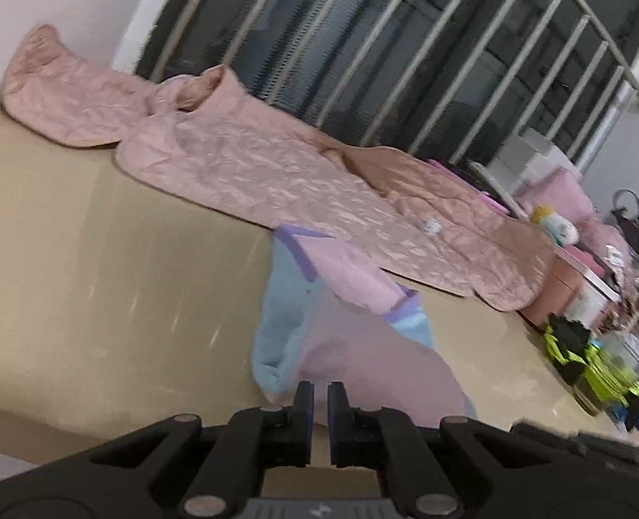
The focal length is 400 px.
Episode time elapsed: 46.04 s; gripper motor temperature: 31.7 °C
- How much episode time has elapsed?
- The elapsed episode time is 46.04 s.
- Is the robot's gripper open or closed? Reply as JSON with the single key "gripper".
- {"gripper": "open"}
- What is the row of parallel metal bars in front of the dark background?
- a metal railing
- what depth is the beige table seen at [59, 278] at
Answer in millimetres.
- About 197 mm.
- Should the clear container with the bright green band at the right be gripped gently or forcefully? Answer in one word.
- Gently
